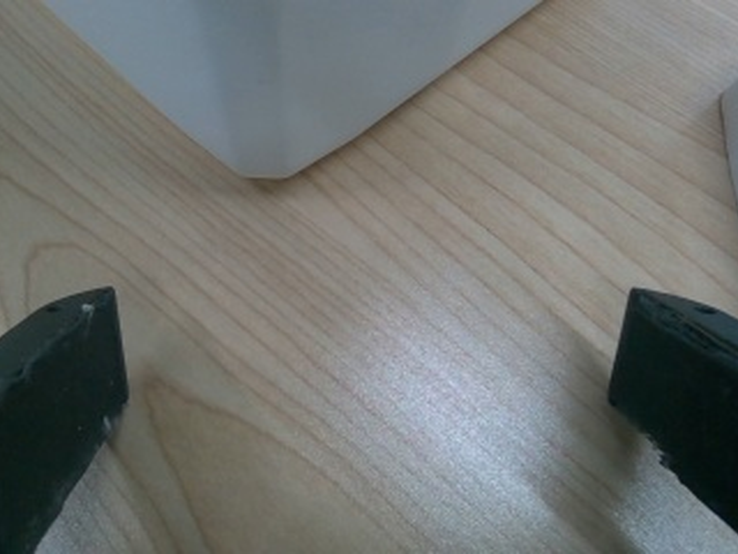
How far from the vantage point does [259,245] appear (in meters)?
0.110

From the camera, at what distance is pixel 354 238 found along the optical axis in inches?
4.43

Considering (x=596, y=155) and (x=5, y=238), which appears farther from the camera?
(x=596, y=155)

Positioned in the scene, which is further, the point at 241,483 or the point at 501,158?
the point at 501,158

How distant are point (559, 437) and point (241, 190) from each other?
8.5cm

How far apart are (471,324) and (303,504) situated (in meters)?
0.048

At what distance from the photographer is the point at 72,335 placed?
67 millimetres

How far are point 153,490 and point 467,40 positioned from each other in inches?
4.44

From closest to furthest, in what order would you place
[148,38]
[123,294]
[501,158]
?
[148,38] < [123,294] < [501,158]

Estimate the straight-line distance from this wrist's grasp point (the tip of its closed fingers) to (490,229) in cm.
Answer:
3.5

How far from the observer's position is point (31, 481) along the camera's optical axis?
0.190 feet

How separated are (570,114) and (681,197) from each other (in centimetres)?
3.3

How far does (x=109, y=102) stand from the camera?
0.126m

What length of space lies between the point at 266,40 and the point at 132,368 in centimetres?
6.6

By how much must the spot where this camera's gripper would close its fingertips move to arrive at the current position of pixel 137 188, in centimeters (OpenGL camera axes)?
(-5.3, 3.0, -0.2)

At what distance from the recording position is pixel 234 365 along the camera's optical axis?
97 mm

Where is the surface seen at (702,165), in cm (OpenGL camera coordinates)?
(8.0, 2.7, -12.9)

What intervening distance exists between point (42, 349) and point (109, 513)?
0.040 m

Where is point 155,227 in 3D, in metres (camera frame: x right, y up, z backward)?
(-0.049, 0.011, -0.110)

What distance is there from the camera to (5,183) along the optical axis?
11.2 cm

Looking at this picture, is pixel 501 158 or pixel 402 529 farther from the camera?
pixel 501 158

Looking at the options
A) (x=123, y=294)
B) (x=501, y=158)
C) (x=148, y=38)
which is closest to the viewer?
(x=148, y=38)

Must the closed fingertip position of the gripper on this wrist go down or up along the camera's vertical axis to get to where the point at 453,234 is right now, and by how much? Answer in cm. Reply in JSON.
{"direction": "up", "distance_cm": 1.8}

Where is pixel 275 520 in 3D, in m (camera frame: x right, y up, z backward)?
(-0.016, -0.043, -0.086)

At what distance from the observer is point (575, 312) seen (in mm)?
108

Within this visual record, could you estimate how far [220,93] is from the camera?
77 mm

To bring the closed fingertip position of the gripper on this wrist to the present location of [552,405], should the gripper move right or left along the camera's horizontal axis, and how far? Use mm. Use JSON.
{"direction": "right", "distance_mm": 37}
